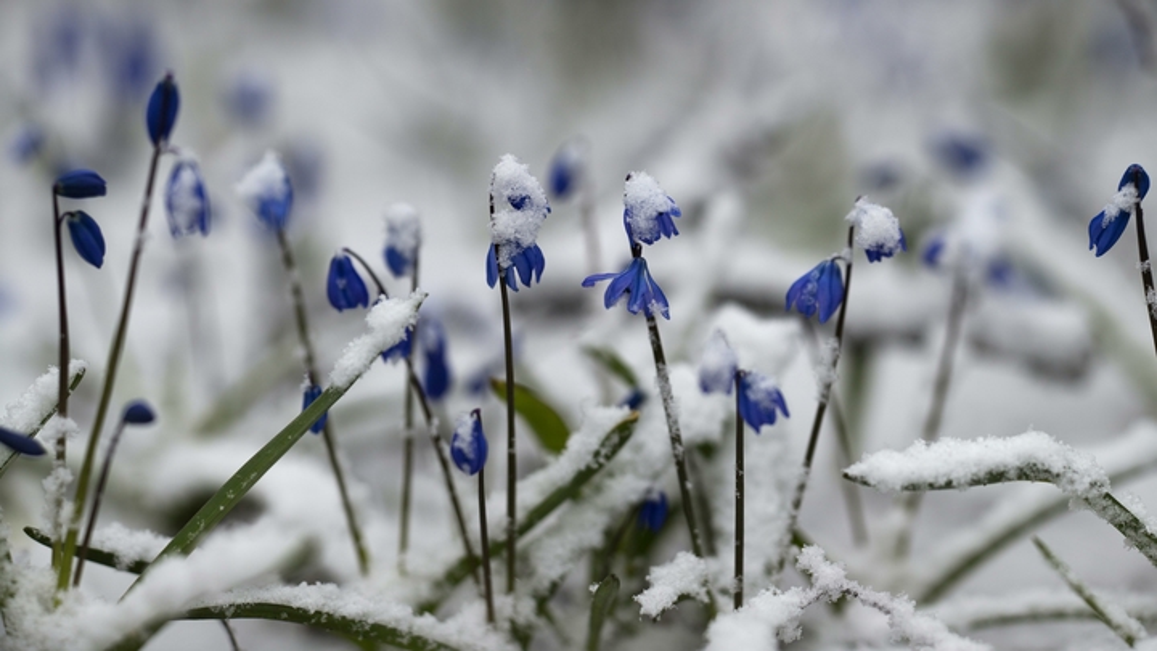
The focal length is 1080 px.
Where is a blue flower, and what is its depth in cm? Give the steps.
Location: (633, 290)
Opposite edges: (587, 277), (669, 306)
Size in pixels = √((669 - 587)² + (306 - 277)²) = 87 px
True size ≈ 1.7 cm
Depth = focal length · true size / size in pixels = 1080 · 1.7 / 87 = 21.1 cm
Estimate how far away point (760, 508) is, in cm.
27.2
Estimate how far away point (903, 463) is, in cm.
21.0
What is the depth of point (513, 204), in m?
0.208
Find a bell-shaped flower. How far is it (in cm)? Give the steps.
Location: (515, 224)
Opposite edges: (513, 156), (515, 290)
Size in pixels = √((515 - 513)² + (290 - 156)²) = 134 px
True size ≈ 2.6 cm
Depth = focal length · true size / size in pixels = 1080 · 2.6 / 134 = 21.0 cm
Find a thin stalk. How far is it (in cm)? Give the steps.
Location: (108, 381)
Opposite edges: (60, 590), (159, 143)
Size in pixels = √((159 - 60)² + (590 - 143)²) = 458 px
True size ≈ 9.4 cm
Depth = focal length · true size / size in pixels = 1080 · 9.4 / 458 = 22.2 cm
